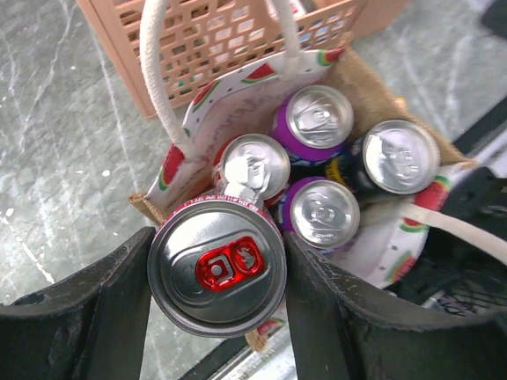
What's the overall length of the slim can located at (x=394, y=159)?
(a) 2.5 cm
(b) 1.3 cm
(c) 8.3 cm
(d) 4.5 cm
c
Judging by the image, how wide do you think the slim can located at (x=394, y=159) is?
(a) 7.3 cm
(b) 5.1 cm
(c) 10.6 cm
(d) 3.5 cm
b
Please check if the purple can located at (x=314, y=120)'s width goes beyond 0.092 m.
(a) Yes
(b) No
b
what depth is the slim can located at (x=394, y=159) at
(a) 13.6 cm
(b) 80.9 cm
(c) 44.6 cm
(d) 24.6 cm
d
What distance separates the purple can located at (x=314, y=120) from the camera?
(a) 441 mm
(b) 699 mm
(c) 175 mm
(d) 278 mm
d
